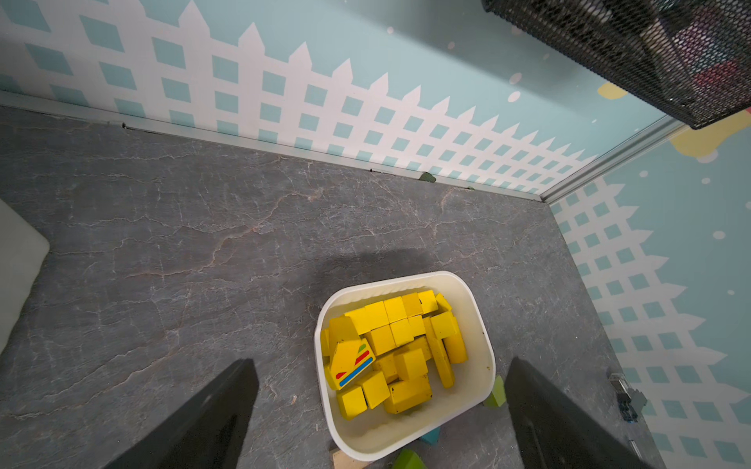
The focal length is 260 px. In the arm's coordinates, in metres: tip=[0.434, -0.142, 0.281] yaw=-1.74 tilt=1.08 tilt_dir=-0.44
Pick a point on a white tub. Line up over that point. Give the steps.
White tub: pixel (406, 282)
Going straight down, the gripper lands at: (278, 391)
Error right in the picture ≈ 0.140 m
Error up in the picture ≈ 0.121 m
Picture right, in the arm's axes = (cos(yaw), sin(yaw)) = (cos(-1.74), sin(-1.74)) = (-0.168, -0.986)
Picture up, in the arm's axes = (-sin(yaw), cos(yaw)) = (0.986, -0.168)
Move = error right × picture right + error up × picture up = 0.140 × (-0.168, -0.986) + 0.121 × (0.986, -0.168) = (0.096, -0.158) m
Target = tip + move = (0.434, -0.142) + (0.096, -0.158) = (0.530, -0.300) m
Length of the move = √(0.096² + (-0.158)²) = 0.185 m
Lined up before moving (within 0.02 m)? 0.185 ≥ 0.02, so no
